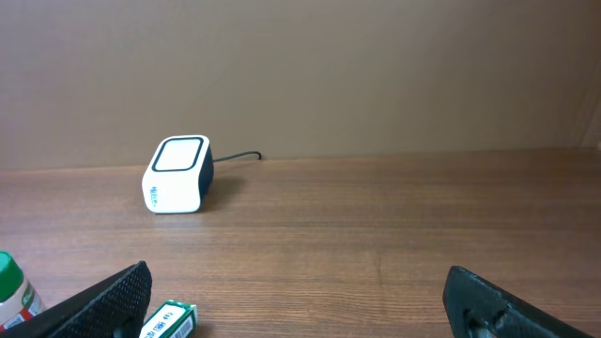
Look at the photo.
Q1. depth of pixel (x=476, y=95)
In mm, please. Digits only.
A1. 556

Q2. camera-to-pixel (x=218, y=157) minus camera-to-pixel (x=381, y=247)? In mm, please. Digits only.
A2. 271

Q3. Please compare pixel (x=423, y=112) and pixel (x=522, y=321) and say which is nearer to the camera.
A3. pixel (x=522, y=321)

Q4. Checking: how far is pixel (x=414, y=53) from my camera right now? In mm, please. Digits only.
A4. 531

Q5. Camera-to-pixel (x=189, y=38) range? In mm, please. Digits only.
A5. 541

Q6. Pixel (x=522, y=321) from pixel (x=423, y=112), distance? In mm, please. Digits only.
A6. 564

